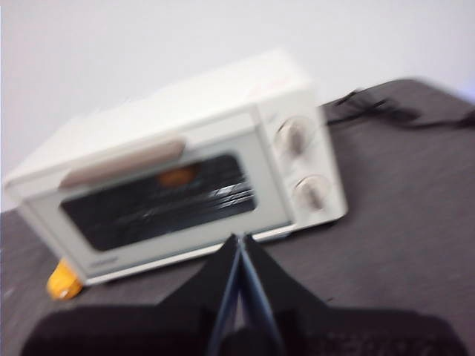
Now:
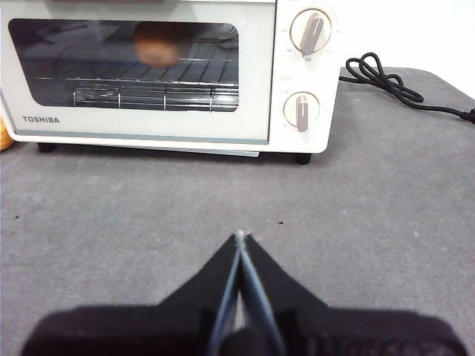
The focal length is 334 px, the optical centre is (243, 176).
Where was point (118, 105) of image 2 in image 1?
[163, 232]
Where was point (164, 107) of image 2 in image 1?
[199, 222]
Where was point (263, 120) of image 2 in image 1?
[282, 207]
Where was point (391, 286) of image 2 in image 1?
hidden
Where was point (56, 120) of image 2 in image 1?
[118, 258]
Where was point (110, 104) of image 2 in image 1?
[155, 234]
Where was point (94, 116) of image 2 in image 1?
[146, 246]
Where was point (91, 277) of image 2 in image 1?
out of view
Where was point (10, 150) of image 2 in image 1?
[86, 290]
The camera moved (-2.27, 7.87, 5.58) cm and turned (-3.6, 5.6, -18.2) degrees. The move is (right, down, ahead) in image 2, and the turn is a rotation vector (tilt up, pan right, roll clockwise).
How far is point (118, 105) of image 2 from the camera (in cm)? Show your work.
In image 1: (163, 232)
Lens distortion: small
Without the rotation = (163, 232) rotated by (3.6, -5.6, 18.2) degrees = (118, 179)
Disparity in y = 179 - 105 = 74 px
Pixels from centre = 179 - 176 = 3 px
Depth = (focal length * move down - pixels from centre * move ahead) / disparity = (334 * 7.87 - 3 * 5.58) / 74 = (2628.58 - 16.74) / 74 = 2611.84 / 74 = 35.3 cm
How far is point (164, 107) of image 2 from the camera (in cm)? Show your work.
In image 1: (199, 222)
Lens distortion: small
Without the rotation = (199, 222) rotated by (3.6, -5.6, 18.2) degrees = (157, 180)
Disparity in y = 180 - 107 = 73 px
Pixels from centre = 180 - 176 = 4 px
Depth = (focal length * move down - pixels from centre * move ahead) / disparity = (334 * 7.87 - 4 * 5.58) / 73 = (2628.58 - 22.32) / 73 = 2606.26 / 73 = 35.7 cm
